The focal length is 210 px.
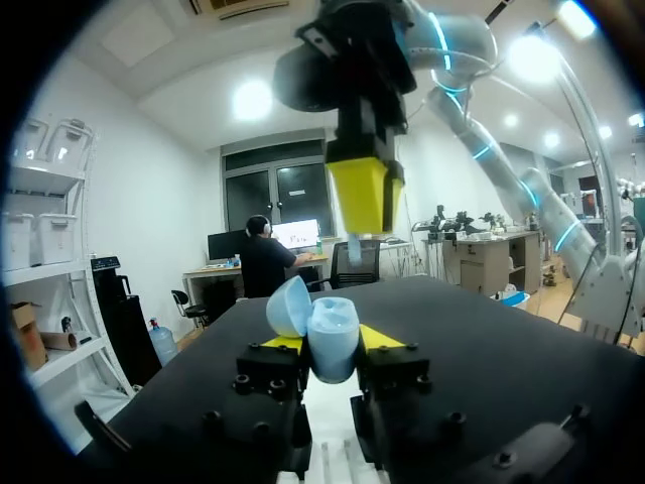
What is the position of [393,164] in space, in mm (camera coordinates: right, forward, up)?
(38, 121, 51)

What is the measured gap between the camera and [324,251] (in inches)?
94.87

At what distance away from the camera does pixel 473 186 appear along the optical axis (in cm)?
270.9

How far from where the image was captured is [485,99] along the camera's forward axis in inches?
67.53

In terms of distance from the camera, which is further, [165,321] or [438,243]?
[438,243]

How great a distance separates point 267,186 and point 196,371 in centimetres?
292.3

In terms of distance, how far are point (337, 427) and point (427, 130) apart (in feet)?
11.683

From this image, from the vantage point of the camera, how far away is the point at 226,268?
198.7 centimetres

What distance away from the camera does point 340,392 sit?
20.0 cm

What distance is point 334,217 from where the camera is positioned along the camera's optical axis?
2.841 m

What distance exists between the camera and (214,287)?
7.755 ft

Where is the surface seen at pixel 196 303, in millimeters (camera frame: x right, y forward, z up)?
(-1624, 2091, -672)

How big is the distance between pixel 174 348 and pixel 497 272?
2.703 m

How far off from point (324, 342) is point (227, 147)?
343.1cm

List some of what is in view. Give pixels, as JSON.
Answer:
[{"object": "pale-blue earbud", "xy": [354, 253]}]

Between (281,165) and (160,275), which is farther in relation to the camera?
(281,165)

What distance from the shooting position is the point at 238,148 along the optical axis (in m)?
2.705

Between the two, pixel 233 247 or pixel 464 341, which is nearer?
pixel 464 341
